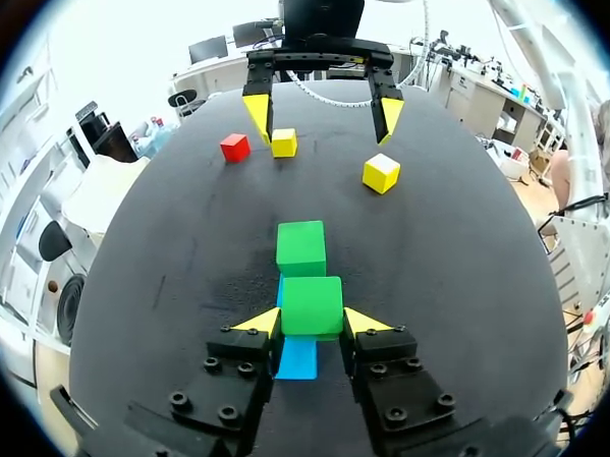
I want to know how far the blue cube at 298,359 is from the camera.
About 11.9 centimetres.
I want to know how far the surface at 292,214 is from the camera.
About 22.9 centimetres.
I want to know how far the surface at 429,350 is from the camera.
About 13.3 centimetres.
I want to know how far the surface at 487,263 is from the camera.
About 16.9 centimetres.
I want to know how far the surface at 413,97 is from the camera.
About 44.8 centimetres.
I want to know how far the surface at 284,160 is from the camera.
About 28.8 centimetres.
